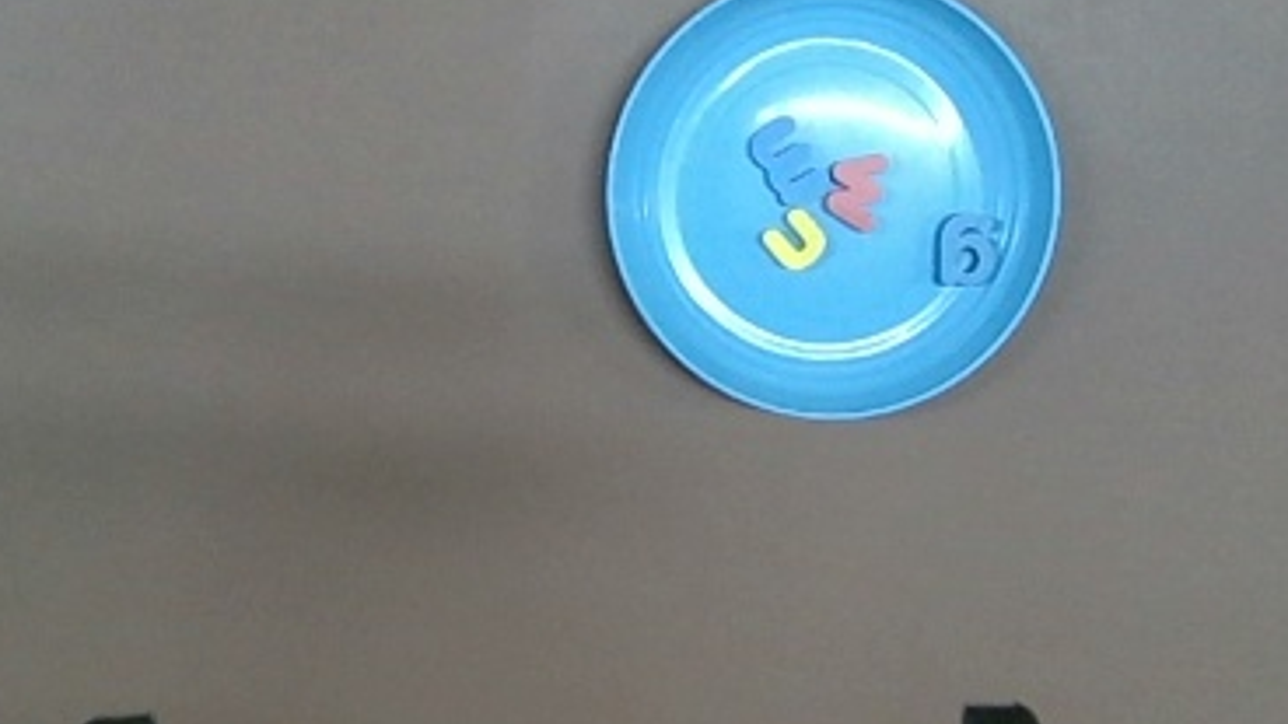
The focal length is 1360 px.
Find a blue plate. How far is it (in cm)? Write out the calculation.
Pixel: (831, 159)
Edges: (610, 194), (1058, 194)
Size in pixels = 1058 - 610 = 448 px
Physical size ~ 19.5 cm
Distance = focal length * physical size / size in pixels = 1360 * 19.5 / 448 = 59.2 cm
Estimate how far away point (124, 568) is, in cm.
62.7
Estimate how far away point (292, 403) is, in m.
0.620
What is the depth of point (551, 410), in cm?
62.0
